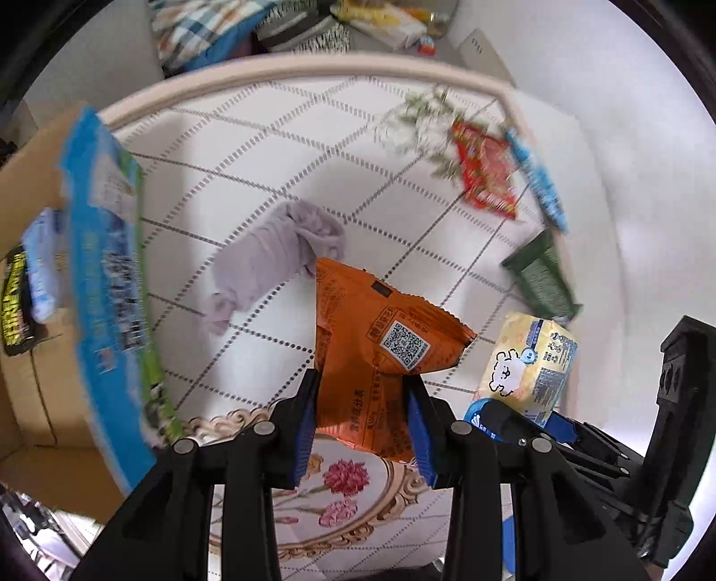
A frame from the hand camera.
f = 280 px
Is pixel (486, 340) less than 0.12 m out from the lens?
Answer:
no
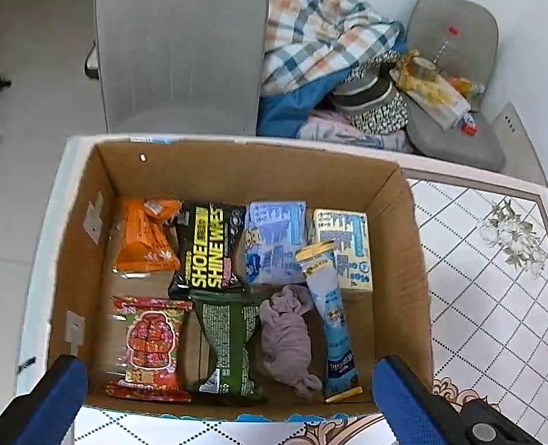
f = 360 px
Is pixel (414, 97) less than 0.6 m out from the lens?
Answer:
no
